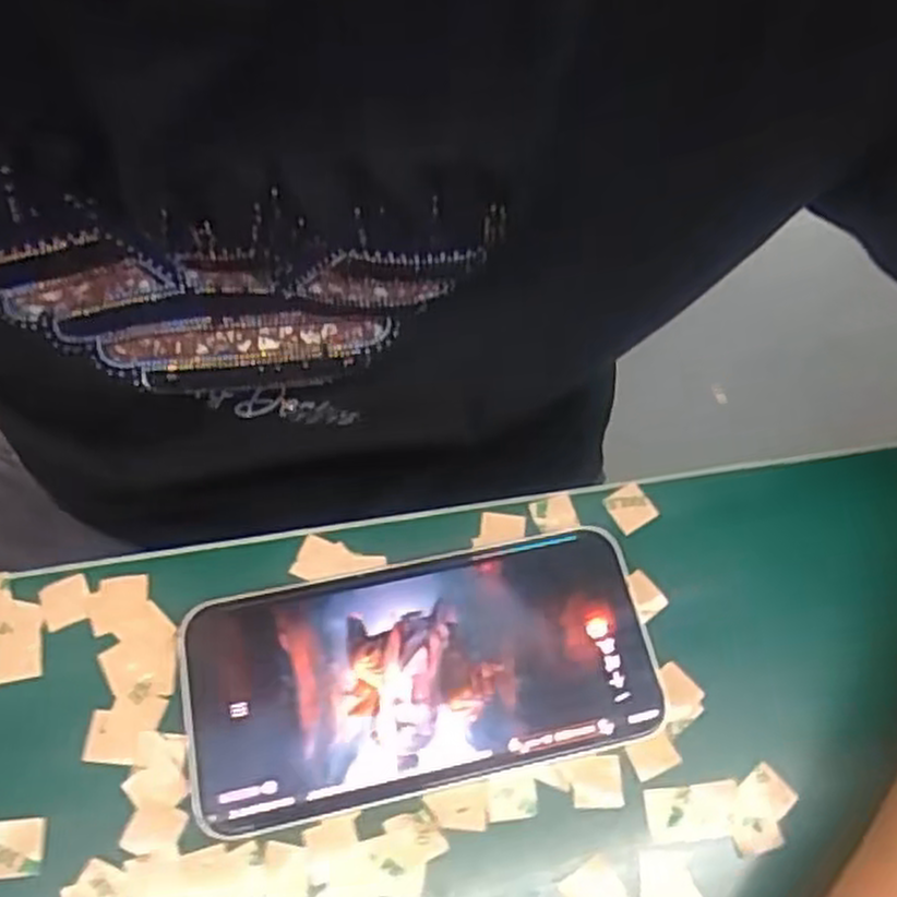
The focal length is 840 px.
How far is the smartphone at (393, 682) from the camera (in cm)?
26.6
